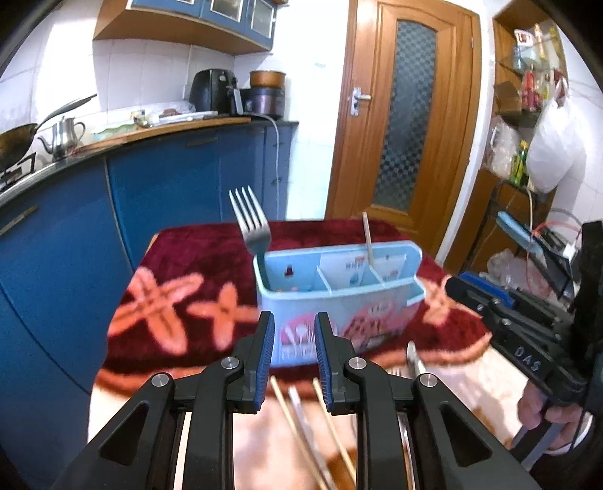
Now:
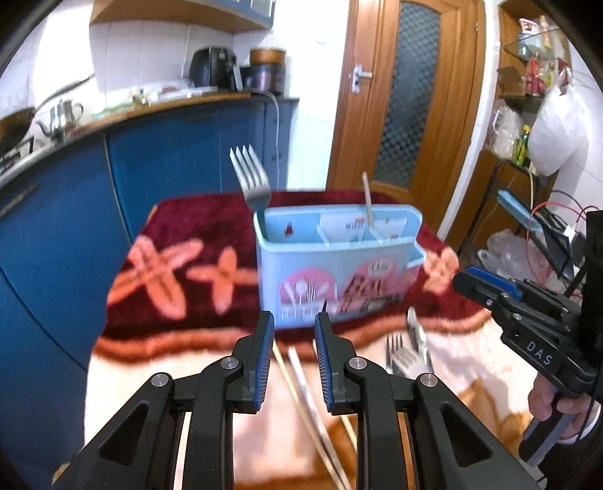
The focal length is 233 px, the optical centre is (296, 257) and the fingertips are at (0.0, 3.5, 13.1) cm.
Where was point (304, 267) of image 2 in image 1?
[304, 312]
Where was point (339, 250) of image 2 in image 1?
[340, 296]
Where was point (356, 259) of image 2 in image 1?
[356, 302]
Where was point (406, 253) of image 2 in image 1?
[406, 291]
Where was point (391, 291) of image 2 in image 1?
[390, 327]
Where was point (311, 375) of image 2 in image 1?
[311, 412]
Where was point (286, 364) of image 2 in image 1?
[287, 402]
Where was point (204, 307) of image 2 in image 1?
[204, 343]
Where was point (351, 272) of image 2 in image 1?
[351, 314]
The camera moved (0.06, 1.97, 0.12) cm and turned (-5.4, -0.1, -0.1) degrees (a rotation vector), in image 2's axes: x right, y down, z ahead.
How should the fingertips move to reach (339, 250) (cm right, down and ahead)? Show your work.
Same point in image 1: (340, 296)
Lens distortion: small
Corrected for the turn = (340, 296) rotated by (5.4, 0.1, 0.1) degrees = (340, 274)
Shift in y = 274 - 250 = 24 px
Pixels from centre = 274 - 257 = 17 px
Depth = (focal length · move down - pixels from centre · move ahead) / shift = (233 · 1.97 - 17 · 0.12) / 24 = (459.01 - 2.04) / 24 = 456.97 / 24 = 19.0 cm
Right of the camera = (x - centre x) · depth / focal length = (339 - 296) · 19.0 / 233 = 3.5 cm
Down from the camera = (y - centre y) · depth / focal length = (250 - 257) · 19.0 / 233 = -0.6 cm
Offset = (right, down, depth) - fingertips = (3.5, -0.6, 19.0) - (0.0, 3.5, 13.1) = (3.5, -4.1, 5.9) cm
If I closed now, would that point be between the fingertips? no
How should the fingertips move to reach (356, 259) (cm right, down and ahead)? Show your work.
Same point in image 1: (356, 302)
Lens distortion: too large to triangulate
Depth ≈ 19.8 cm
Right of the camera = (x - centre x) · depth / focal length = (356 - 296) · 19.8 / 233 = 5.1 cm
Down from the camera = (y - centre y) · depth / focal length = (259 - 257) · 19.8 / 233 = 0.2 cm
Offset = (right, down, depth) - fingertips = (5.1, 0.2, 19.8) - (0.0, 3.5, 13.1) = (5.1, -3.3, 6.7) cm
If I closed now, would that point be between the fingertips? no
